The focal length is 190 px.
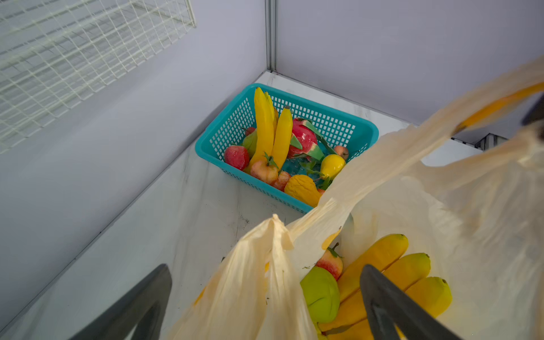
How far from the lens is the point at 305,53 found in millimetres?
673

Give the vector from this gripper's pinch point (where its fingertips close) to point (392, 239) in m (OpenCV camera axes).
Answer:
(0.171, 0.041, 0.166)

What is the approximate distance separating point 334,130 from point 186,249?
0.43 m

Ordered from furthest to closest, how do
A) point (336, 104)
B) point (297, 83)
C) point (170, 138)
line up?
point (297, 83) > point (336, 104) > point (170, 138)

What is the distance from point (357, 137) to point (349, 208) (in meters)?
0.36

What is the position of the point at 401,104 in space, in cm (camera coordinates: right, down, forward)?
(43.3, -19.0, 61.7)

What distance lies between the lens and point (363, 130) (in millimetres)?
451

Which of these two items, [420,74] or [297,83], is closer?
[420,74]

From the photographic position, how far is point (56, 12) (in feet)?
0.84

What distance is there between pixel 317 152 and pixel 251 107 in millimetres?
225

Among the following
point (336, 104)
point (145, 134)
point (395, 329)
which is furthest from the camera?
point (336, 104)

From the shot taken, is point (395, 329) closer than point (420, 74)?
Yes

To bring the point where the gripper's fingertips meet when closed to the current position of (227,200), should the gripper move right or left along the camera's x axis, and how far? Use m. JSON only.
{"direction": "left", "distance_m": 0.097}

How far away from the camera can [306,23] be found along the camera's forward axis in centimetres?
60.8

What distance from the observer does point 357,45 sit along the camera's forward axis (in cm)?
57.3

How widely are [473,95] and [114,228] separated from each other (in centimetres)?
58.6

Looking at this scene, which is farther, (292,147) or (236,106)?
(236,106)

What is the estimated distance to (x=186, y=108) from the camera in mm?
518

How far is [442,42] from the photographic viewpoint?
471 millimetres

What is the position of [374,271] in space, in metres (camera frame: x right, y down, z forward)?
(0.048, 0.044, 0.086)

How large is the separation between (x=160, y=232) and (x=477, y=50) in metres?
0.83

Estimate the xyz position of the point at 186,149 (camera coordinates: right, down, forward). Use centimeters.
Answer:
(-23.7, -4.8, 55.7)

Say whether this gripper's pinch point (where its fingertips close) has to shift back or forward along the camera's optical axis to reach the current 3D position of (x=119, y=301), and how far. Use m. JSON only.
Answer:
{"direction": "back", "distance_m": 0.024}

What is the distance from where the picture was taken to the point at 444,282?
0.670 feet

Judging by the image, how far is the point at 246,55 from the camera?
643 millimetres

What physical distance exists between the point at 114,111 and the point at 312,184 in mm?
413

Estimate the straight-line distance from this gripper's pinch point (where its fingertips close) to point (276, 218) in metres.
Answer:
0.03
